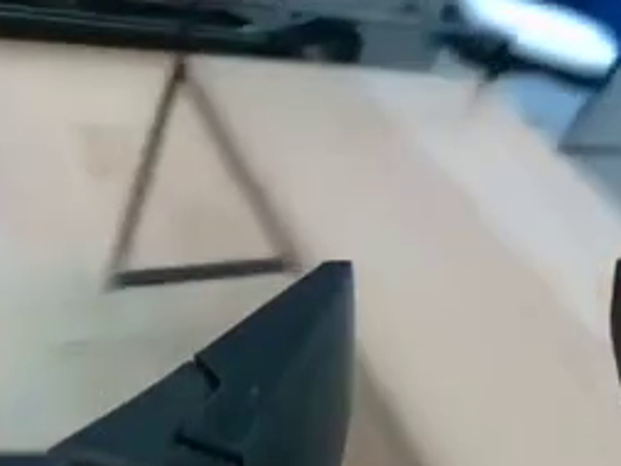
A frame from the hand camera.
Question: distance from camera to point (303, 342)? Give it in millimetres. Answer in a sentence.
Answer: The distance from the camera to point (303, 342) is 81mm.

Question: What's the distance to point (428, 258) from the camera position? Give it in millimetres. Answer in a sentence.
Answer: Measured from the camera, point (428, 258) is 315mm away.

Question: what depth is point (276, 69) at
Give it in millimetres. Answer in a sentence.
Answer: The estimated depth of point (276, 69) from the camera is 400mm.

